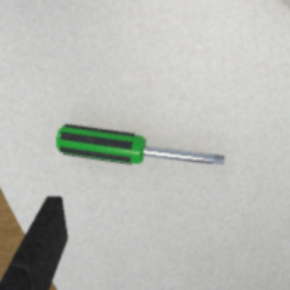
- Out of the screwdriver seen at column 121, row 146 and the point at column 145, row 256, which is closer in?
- The screwdriver seen at column 121, row 146
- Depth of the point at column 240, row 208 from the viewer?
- 36.2 cm
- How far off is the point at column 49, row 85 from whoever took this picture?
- 33.4 cm
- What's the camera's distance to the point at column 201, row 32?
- 30.0 cm
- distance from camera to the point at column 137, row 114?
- 33.5 cm
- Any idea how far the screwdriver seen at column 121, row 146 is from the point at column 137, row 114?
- 3.5 cm
